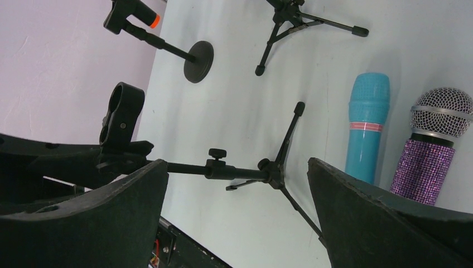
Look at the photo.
<question>how much further does the gripper need to advance to be level with the cyan microphone at (368, 110)
(Unit: cm)</question>
<answer>Approx. 12 cm.</answer>
<question>What is the projected distance from the fingertips to the tripod stand at (288, 13) along the approach direction? (Unit: cm)</question>
<answer>Approx. 29 cm.</answer>
<question>The glittery purple microphone at (442, 109) sits on which side of the fingers, left or right?</question>
<answer>Right.</answer>
<question>How far to the left or right of where the gripper is pointing is the cyan microphone at (368, 110)? (Unit: cm)</question>
<answer>15 cm to the right.</answer>
<question>How far should I advance the hand so its fingertips are level with the glittery purple microphone at (442, 109)? (Unit: cm)</question>
<answer>Approx. 8 cm.</answer>
